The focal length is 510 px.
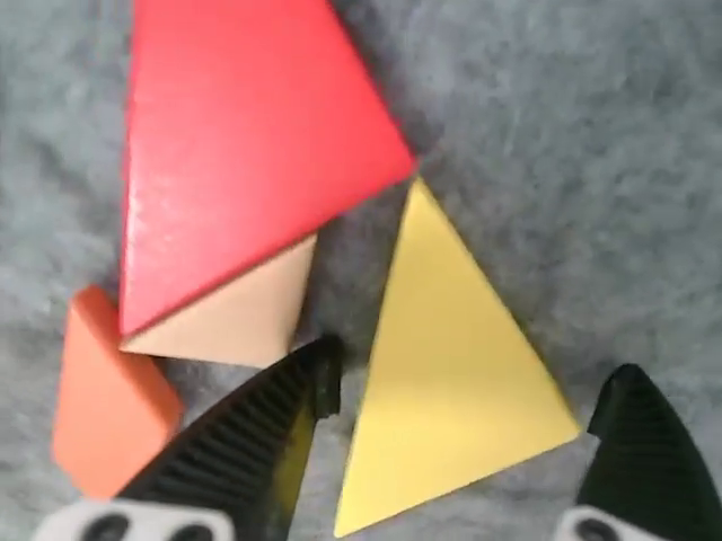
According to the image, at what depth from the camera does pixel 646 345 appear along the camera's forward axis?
0.11 metres

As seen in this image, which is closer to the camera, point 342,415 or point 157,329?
point 157,329

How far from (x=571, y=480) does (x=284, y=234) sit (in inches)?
3.81

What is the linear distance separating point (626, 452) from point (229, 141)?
85 mm

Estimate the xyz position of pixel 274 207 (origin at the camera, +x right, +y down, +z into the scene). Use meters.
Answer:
(-0.017, -0.011, 0.089)

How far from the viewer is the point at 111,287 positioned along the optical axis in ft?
0.35

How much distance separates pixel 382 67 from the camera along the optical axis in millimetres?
87

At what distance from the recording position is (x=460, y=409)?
11.5 centimetres

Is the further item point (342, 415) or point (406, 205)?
point (342, 415)

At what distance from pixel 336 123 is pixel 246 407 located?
0.05 m

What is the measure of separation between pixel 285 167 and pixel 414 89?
1.03 inches

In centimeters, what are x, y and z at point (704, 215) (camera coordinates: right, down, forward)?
(6.3, -1.1, 9.7)

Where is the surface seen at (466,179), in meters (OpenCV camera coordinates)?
(0.018, -0.017, 0.095)

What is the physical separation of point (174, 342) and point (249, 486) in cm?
3.5

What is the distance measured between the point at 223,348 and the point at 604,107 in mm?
84

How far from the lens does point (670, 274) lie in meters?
0.10

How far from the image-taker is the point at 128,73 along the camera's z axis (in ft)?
0.29

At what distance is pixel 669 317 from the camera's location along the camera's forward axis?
107mm

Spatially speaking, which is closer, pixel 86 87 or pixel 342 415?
pixel 86 87

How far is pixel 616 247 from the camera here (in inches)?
3.96

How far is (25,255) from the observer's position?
105 millimetres
